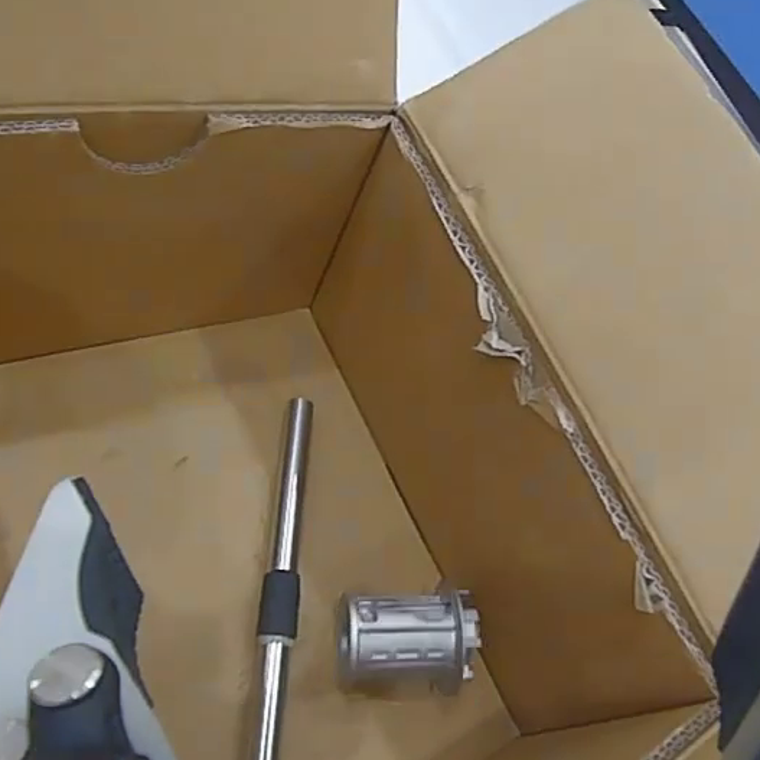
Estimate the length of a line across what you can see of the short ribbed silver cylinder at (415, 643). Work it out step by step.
Actual size ≈ 6.9 cm
Edge pixels: (338, 643), (480, 643)
Size in the image = 480 - 338 = 142 px
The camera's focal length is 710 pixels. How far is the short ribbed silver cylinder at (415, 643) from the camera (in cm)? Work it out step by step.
Distance from the camera = focal length · actual size / size in the image = 710 · 6.9 / 142 = 34.5 cm
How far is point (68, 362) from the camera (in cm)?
35.4
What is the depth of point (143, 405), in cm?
36.3
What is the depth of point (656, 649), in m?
0.279
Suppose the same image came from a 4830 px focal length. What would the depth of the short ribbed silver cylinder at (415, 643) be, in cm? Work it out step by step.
Distance from the camera = focal length · actual size / size in the image = 4830 · 6.9 / 142 = 234.7 cm
